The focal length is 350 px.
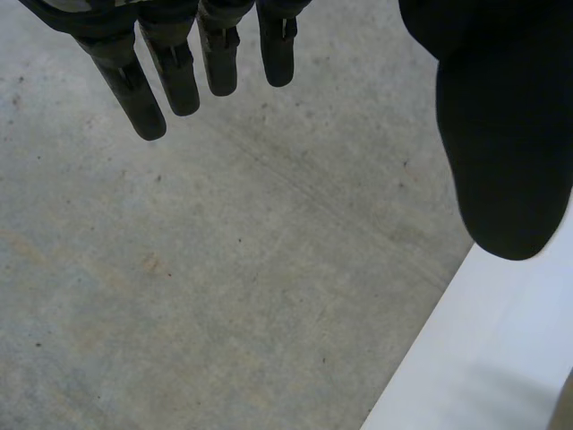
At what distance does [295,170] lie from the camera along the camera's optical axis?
1.949 ft

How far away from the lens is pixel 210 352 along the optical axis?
1.765 feet

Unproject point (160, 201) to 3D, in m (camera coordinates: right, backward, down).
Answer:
(-0.208, -0.576, -0.028)

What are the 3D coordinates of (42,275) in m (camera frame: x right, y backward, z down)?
(-0.385, -0.548, 0.090)

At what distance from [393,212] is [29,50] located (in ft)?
2.275

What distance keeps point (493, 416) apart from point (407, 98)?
0.501m

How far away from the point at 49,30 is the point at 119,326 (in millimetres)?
536

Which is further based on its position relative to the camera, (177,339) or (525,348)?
(177,339)

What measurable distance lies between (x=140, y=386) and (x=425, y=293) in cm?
46.6

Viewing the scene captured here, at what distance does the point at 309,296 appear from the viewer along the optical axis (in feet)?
1.832

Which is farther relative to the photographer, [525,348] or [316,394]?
[316,394]

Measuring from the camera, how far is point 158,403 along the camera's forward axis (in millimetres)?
523

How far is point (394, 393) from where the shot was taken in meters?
0.499

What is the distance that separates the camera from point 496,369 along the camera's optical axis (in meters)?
0.347

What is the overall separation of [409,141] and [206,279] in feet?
1.364

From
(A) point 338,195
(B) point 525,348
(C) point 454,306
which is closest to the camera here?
(B) point 525,348

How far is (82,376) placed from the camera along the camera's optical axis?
0.525 m

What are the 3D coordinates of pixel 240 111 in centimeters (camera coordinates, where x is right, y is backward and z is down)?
(-8.1, -60.9, -18.5)

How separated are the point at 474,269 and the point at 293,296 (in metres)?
0.277

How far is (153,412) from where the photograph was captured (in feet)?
1.707

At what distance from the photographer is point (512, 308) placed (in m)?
0.385

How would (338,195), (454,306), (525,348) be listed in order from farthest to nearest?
1. (338,195)
2. (454,306)
3. (525,348)
